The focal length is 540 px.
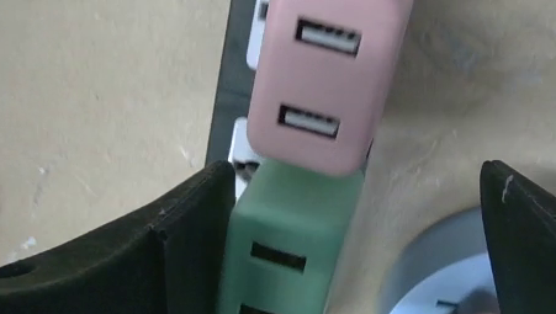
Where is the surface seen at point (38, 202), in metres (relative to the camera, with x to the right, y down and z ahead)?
(-0.095, 0.018, 0.236)

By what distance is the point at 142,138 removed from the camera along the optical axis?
21.2cm

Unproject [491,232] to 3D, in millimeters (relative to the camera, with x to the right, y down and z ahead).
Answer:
(54, 19, 130)

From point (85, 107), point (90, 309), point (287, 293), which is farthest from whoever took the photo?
point (85, 107)

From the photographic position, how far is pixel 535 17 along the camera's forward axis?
15.7 centimetres

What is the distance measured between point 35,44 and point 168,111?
0.178 ft

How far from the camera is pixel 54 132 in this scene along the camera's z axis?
8.69 inches

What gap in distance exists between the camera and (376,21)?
96 mm

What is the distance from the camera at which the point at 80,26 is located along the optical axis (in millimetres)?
201

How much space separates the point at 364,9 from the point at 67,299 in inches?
2.57

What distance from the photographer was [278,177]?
0.428 ft

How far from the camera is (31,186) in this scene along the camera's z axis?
23.4cm

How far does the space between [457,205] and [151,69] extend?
0.396 feet

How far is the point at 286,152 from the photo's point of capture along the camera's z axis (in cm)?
11.3

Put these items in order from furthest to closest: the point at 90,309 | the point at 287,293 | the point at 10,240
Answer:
the point at 10,240
the point at 287,293
the point at 90,309

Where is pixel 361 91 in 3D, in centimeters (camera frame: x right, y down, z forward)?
(1.7, -1.3, 10.3)

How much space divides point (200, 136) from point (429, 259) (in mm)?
94

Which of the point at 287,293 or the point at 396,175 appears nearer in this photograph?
the point at 287,293

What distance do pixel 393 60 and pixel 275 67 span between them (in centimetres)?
2.3

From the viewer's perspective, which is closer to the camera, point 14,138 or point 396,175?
point 396,175

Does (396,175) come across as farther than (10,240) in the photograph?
No

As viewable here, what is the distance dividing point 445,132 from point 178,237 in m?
0.11

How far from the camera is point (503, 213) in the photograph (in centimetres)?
11.9
